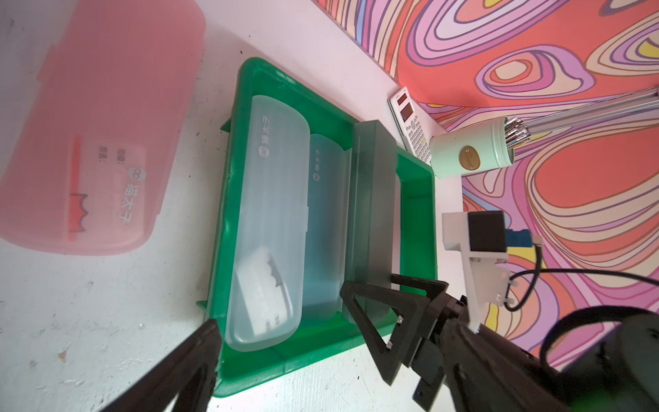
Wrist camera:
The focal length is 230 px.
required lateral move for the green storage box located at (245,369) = Left
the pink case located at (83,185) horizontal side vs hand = Left
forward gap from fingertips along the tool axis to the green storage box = 1.5 inches
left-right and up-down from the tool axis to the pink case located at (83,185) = 6.4 inches to the left, 1.2 inches up
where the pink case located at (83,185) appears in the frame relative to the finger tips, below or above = Above
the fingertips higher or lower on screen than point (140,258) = Lower
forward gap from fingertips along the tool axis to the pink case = 3.0 inches
